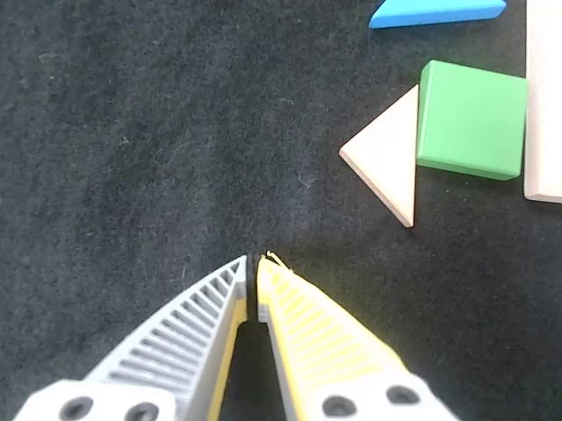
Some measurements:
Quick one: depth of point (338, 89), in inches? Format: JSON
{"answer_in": 5.6}

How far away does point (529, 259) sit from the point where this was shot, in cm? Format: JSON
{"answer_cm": 13.8}

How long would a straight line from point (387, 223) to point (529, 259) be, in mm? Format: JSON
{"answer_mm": 50}

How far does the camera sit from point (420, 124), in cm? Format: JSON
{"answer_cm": 13.7}

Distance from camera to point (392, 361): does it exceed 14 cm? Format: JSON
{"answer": false}

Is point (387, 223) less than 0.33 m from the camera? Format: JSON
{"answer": true}

